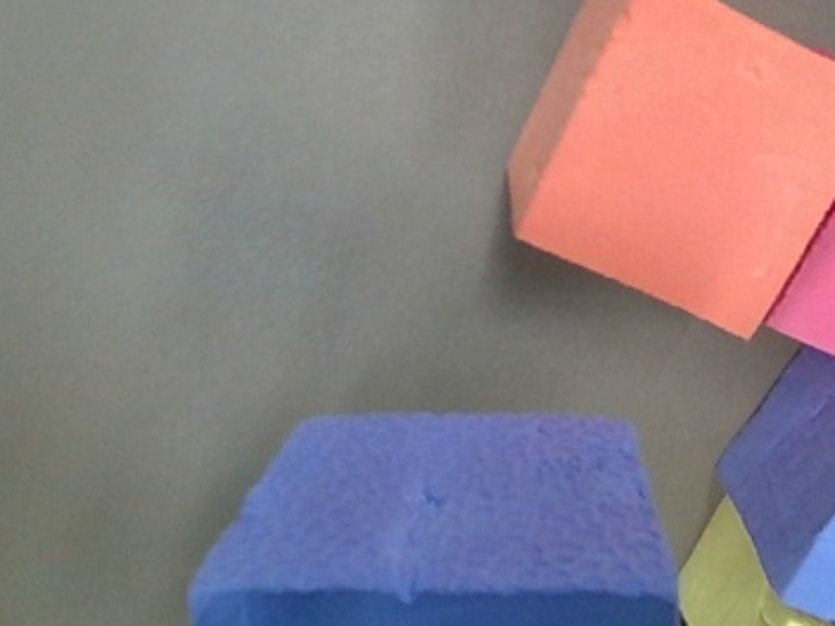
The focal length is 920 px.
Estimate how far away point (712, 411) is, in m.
0.279
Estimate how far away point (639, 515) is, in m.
0.123
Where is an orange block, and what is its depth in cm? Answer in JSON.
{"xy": [686, 155], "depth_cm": 18.6}
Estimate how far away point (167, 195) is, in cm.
24.9
